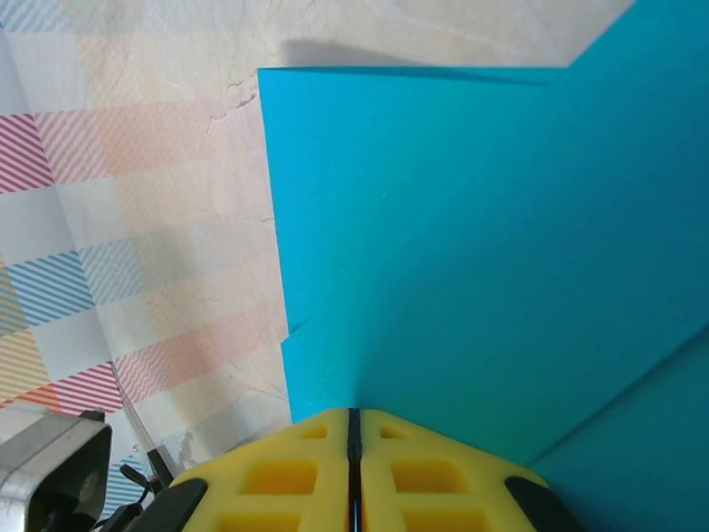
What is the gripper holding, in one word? Nothing
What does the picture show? A yellow gripper points at overlapping blue sheets lying on a pale, wrinkled surface beside a colourful checked pattern.
Guess how far the paper @ x=465, y=222 is from the lens. Answer in cm. Just the number. 5.8
How far does pixel x=286, y=313 lie from the point of view of this shot? Answer in cm. Just the number. 11.0
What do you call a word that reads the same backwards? A palindrome
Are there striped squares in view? Yes, there are striped squares on the left.
